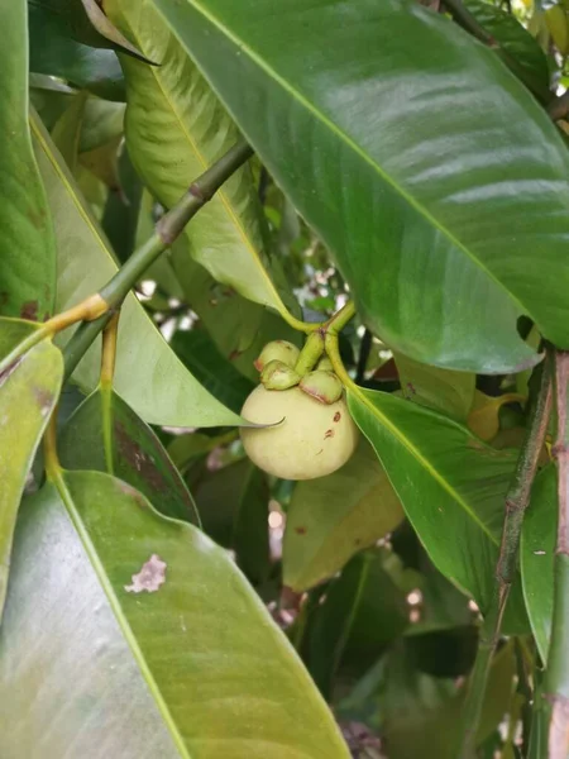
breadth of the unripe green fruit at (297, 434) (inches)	1.8
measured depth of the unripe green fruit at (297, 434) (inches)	15.4
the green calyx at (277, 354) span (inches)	0.7
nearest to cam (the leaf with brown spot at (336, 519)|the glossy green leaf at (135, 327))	glossy green leaf
